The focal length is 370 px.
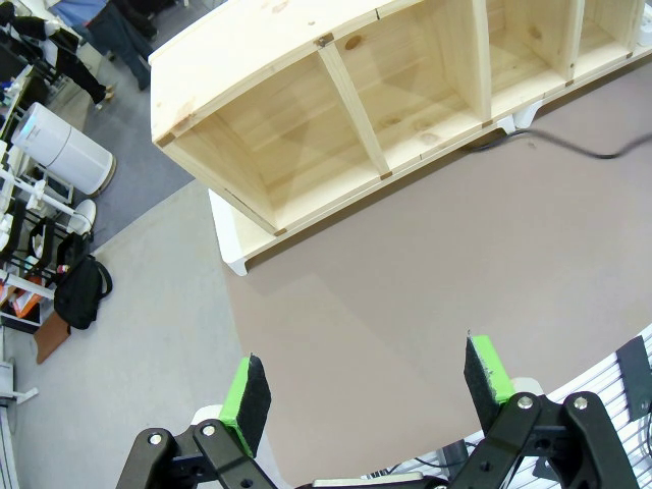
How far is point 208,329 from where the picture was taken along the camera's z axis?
1689mm

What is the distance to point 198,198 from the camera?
2.009 m

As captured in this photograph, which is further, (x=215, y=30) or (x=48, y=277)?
(x=48, y=277)

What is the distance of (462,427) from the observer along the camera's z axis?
0.452m

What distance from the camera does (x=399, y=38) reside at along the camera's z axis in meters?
0.537

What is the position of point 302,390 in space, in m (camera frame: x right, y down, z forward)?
(-0.038, 0.223, 0.556)

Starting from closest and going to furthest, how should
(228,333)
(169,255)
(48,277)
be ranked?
(228,333), (169,255), (48,277)

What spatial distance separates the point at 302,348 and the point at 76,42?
3.768m

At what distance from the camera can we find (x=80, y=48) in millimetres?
3983

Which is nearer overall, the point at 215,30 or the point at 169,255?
the point at 215,30

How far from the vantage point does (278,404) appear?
0.562m

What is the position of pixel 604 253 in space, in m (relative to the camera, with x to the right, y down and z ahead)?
(0.424, 0.005, 0.449)

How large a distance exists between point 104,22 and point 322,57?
309.0 cm

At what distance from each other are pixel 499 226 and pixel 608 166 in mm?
238

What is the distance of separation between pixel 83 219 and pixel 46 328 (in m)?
0.901

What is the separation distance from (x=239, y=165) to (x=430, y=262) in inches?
13.02

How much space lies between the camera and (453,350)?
1.624 ft

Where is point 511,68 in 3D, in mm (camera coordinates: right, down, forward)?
(322, -313, 528)

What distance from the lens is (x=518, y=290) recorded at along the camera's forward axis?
0.487m

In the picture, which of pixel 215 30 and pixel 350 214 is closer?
pixel 215 30

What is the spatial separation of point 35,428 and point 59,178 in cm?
206.2

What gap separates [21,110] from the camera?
7.832 ft

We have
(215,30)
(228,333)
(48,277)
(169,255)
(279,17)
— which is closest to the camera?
(279,17)
